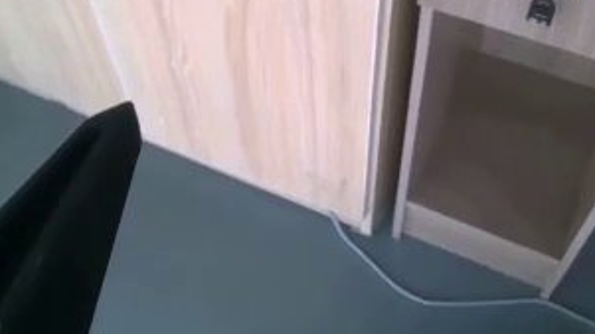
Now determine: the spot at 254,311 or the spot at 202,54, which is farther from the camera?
Probably the spot at 254,311.
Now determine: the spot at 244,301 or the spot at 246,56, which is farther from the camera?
Probably the spot at 244,301.
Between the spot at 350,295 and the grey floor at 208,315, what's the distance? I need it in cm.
It comes to 24.3 cm.
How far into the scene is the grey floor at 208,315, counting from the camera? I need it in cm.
The grey floor at 208,315 sits about 111.4 cm away.
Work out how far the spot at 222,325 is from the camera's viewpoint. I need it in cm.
The camera is 110.4 cm from the spot at 222,325.
